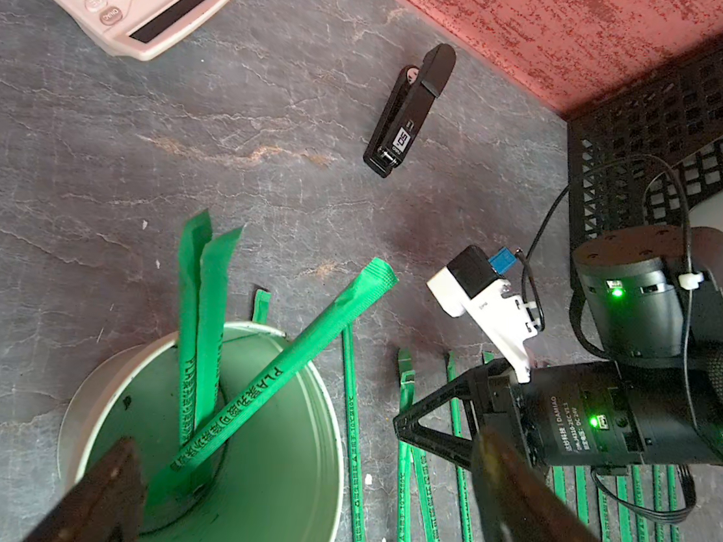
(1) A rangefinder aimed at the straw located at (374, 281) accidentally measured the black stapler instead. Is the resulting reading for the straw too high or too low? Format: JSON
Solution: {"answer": "too high"}
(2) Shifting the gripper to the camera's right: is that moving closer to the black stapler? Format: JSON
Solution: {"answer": "yes"}
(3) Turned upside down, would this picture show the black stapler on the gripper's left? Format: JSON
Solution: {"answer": "yes"}
